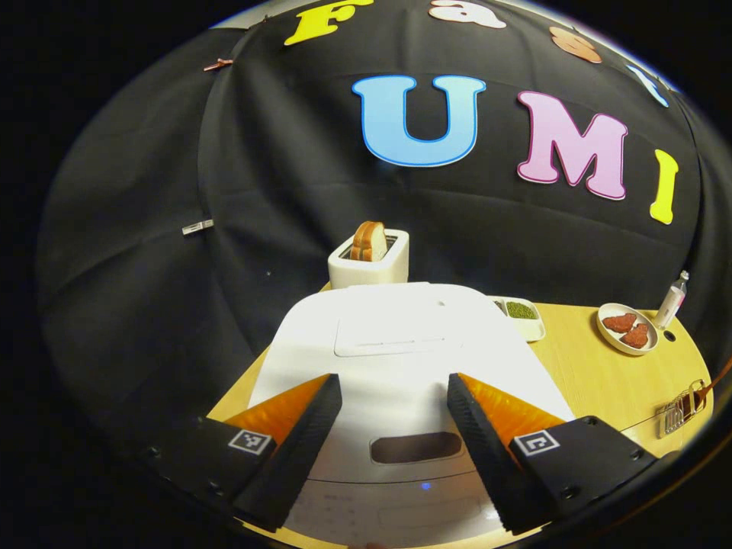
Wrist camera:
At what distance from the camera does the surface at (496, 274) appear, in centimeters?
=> The camera is 57.8 centimeters from the surface at (496, 274).
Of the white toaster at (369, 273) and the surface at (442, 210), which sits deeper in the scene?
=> The more distant is the surface at (442, 210).
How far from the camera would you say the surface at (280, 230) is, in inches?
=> 26.7 inches.
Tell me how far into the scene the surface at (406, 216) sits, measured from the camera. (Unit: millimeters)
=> 581 millimeters.
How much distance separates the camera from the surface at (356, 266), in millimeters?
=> The camera is 418 millimeters from the surface at (356, 266).
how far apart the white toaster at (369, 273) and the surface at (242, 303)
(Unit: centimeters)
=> Just about 55.6 centimeters.
